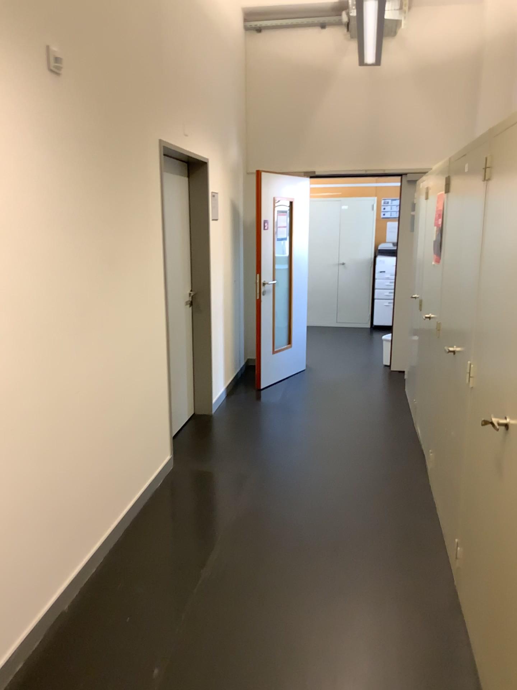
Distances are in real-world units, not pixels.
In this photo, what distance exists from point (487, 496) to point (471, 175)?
126cm

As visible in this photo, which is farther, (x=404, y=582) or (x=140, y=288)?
(x=140, y=288)

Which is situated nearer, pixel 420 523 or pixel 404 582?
pixel 404 582

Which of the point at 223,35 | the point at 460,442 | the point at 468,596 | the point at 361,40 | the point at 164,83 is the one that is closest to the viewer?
the point at 468,596

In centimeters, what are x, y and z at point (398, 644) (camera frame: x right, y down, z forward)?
(53, 115, 215)

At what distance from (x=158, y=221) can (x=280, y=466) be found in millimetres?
1721

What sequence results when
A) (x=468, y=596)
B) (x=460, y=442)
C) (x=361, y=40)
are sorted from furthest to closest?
(x=361, y=40) → (x=460, y=442) → (x=468, y=596)

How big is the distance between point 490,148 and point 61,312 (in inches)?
69.9

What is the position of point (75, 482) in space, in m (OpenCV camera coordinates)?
(-0.78, 0.62, 2.45)

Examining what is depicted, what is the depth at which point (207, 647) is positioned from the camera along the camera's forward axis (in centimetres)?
214

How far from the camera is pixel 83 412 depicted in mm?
2496

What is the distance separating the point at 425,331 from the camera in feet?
12.6

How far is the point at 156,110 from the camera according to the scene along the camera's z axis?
10.6 ft

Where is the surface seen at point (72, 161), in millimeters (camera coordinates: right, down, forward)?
(-746, -709, 2309)

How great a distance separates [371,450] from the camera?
3943 mm

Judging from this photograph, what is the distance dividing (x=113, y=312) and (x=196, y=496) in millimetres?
1217

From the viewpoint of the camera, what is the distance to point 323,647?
2141 millimetres

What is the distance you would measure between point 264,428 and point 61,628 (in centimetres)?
234

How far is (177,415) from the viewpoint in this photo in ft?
14.6

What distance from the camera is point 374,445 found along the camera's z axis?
4035mm

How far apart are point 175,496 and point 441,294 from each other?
1.86 meters

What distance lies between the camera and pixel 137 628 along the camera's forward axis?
2.24 metres
